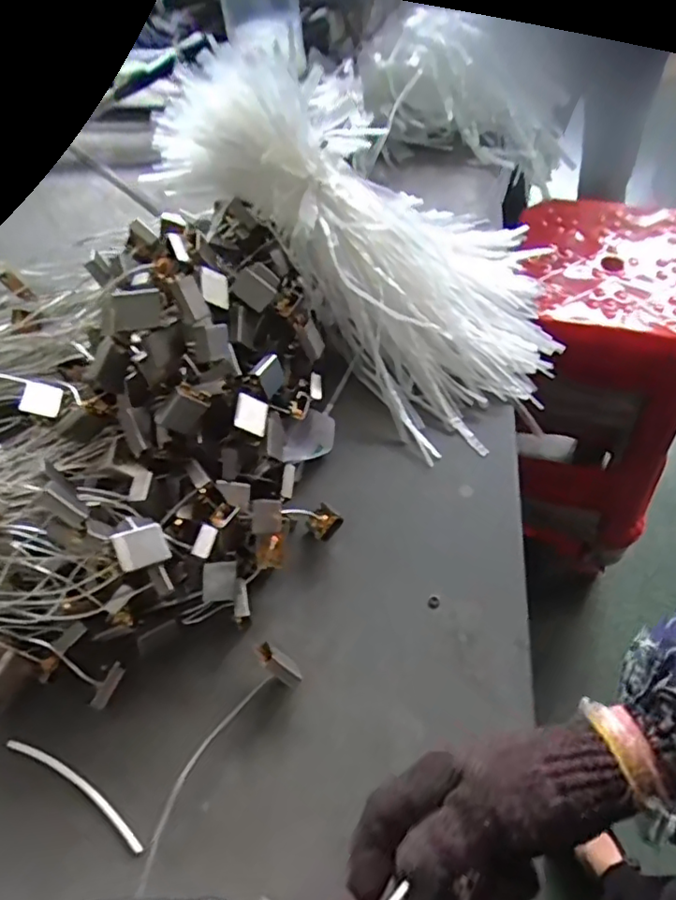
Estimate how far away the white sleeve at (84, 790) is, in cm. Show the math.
Opposite edges: (10, 739), (144, 851)
Physical size ≈ 12.6 cm
Size in pixels = sqrt((144 - 10)^2 + (851 - 739)^2) = 175 px
Focal length ≈ 600 px
Depth = focal length * physical size / size in pixels = 600 * 12.6 / 175 = 43.2 cm
